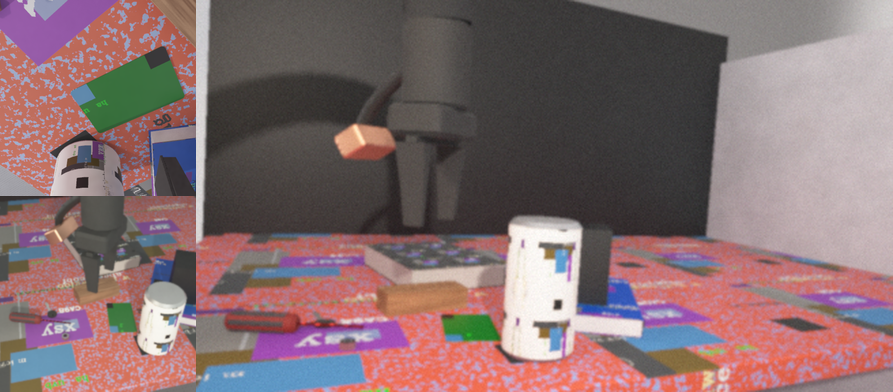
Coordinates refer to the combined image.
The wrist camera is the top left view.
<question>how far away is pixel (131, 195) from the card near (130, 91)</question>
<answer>roughly 147mm</answer>
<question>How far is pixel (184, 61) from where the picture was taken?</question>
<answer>roughly 184mm</answer>
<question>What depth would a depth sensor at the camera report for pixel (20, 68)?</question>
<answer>roughly 185mm</answer>
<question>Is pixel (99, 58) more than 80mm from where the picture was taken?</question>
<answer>yep</answer>
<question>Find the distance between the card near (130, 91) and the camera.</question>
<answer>roughly 197mm</answer>
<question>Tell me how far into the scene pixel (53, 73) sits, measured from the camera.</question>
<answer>roughly 188mm</answer>
